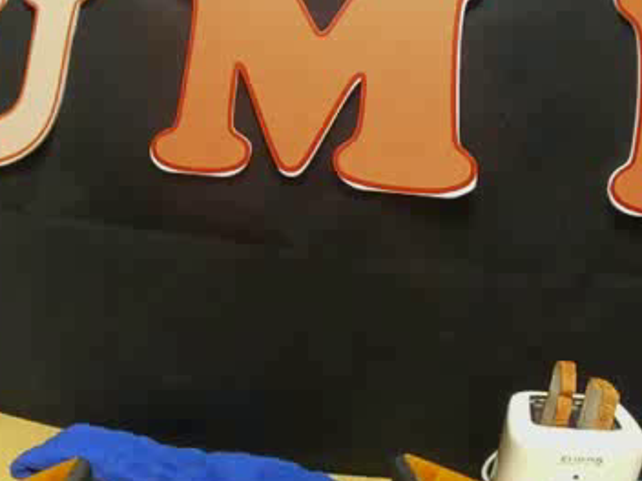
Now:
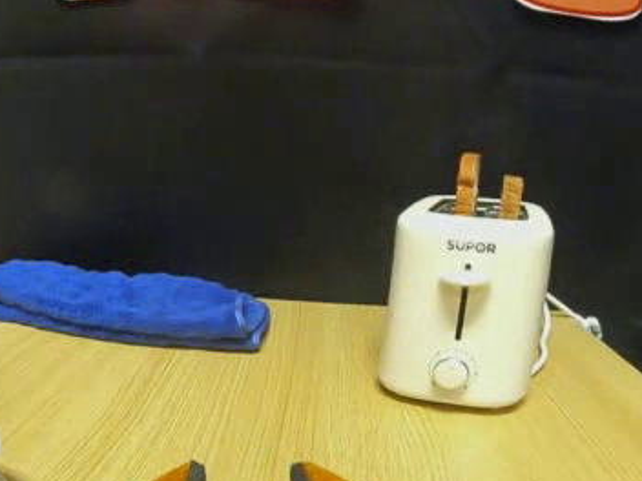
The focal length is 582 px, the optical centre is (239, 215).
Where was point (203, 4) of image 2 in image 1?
[311, 194]
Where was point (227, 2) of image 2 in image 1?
[336, 196]
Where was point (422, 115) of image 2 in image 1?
[513, 315]
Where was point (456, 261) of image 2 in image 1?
[566, 472]
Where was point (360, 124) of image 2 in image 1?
[456, 321]
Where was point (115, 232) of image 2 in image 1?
[196, 406]
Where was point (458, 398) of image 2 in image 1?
out of view
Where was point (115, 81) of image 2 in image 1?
[211, 258]
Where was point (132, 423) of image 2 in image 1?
out of view
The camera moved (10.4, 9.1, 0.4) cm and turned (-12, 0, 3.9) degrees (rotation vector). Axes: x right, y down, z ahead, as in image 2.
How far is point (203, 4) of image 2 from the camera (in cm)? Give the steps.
Same point in image 1: (311, 194)
Lens distortion: too large to triangulate
Estimated depth ≈ 56.5 cm
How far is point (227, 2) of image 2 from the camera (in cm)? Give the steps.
Same point in image 1: (336, 196)
Lens distortion: too large to triangulate
Estimated depth ≈ 55.8 cm
